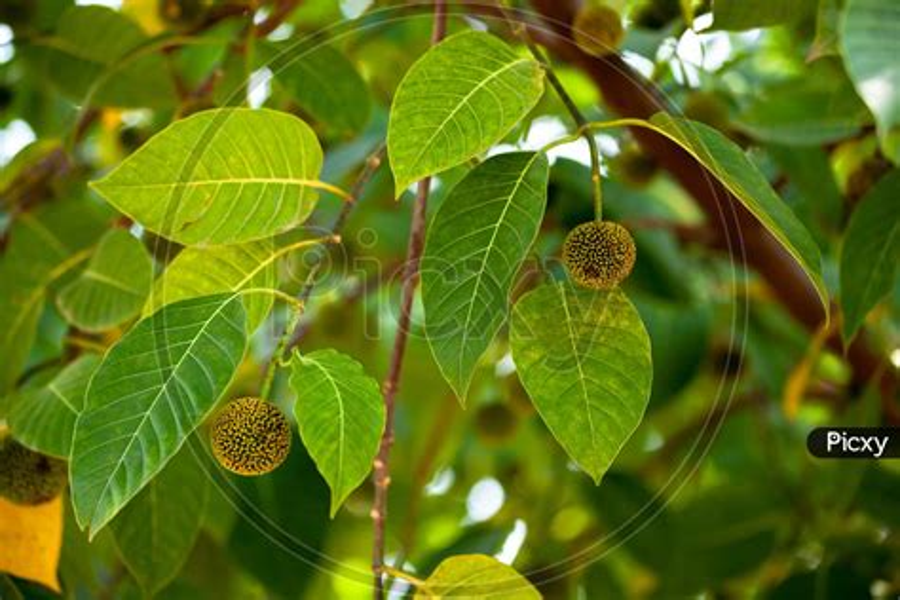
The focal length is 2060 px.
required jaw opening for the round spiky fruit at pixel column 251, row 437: 2.6 cm.
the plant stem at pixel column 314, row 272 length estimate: 9.1 cm.
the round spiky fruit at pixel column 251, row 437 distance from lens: 68.1 cm.
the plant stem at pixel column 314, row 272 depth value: 69.4 cm.
